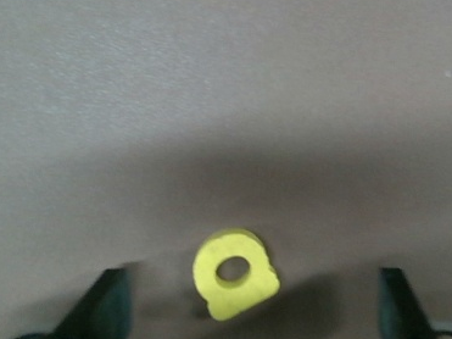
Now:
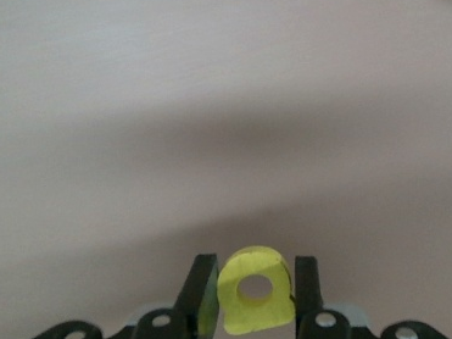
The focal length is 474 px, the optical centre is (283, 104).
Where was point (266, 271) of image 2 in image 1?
moved
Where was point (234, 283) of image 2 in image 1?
moved
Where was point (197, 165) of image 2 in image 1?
out of view
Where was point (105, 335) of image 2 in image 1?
on the gripper
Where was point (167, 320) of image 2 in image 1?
on the gripper
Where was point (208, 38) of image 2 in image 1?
out of view
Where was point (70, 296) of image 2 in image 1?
out of view
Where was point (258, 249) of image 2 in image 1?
moved
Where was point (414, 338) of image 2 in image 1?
on the gripper
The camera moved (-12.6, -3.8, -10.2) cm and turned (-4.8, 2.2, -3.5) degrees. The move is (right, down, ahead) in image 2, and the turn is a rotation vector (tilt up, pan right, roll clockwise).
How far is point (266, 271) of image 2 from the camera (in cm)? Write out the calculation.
Same point in image 1: it moved, so can't triangulate
Depth by eye ≈ 14.8 cm
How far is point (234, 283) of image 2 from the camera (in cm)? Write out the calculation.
Same point in image 1: it moved, so can't triangulate
Depth by eye ≈ 14.7 cm
